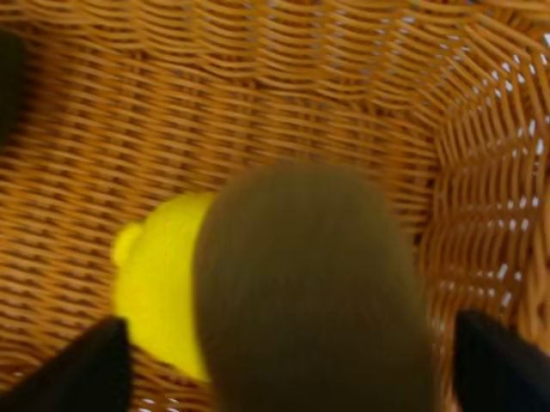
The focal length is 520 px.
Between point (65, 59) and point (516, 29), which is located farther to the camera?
point (65, 59)

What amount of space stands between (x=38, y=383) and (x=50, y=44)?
20.6cm

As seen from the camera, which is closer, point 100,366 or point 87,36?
point 100,366

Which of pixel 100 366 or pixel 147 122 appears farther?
pixel 147 122

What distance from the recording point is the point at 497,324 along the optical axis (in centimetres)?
10.6

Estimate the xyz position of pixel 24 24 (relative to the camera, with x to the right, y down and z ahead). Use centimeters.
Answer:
(-11.9, -8.9, 25.0)

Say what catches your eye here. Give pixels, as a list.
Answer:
- brown kiwi [314,293]
- yellow lemon [159,293]

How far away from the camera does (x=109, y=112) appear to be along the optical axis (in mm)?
249

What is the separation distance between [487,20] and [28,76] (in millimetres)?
207

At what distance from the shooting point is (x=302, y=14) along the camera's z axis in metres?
0.232

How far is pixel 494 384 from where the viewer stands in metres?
0.099

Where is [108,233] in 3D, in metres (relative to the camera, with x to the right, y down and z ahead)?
(-0.077, 0.011, 0.244)

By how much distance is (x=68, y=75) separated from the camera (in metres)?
0.249

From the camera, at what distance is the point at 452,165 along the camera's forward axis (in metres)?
0.247

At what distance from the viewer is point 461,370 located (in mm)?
114

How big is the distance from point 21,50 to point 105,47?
0.129 feet

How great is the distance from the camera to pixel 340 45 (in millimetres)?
238
